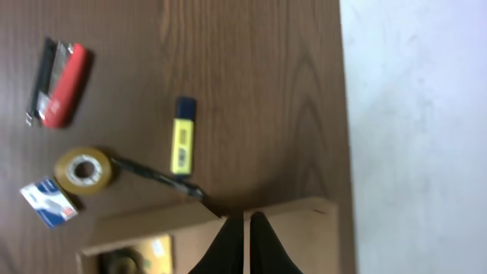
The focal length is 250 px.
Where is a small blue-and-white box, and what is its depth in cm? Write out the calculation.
Pixel: (46, 202)
Endpoints: (34, 183), (65, 221)
Apparent size = √((65 − 34)² + (221 − 183)²) = 49 px
Physical size ≈ 5.5 cm
Depth = focal length × physical size / apparent size = 250 × 5.5 / 49 = 28.1 cm
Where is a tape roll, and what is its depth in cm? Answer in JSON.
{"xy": [86, 170], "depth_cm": 30.4}
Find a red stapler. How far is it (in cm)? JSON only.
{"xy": [62, 86], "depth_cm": 27.9}
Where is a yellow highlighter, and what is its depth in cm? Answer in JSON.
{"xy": [181, 144], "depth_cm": 34.4}
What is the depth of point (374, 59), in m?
0.44
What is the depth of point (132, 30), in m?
0.33
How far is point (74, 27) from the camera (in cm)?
30.2
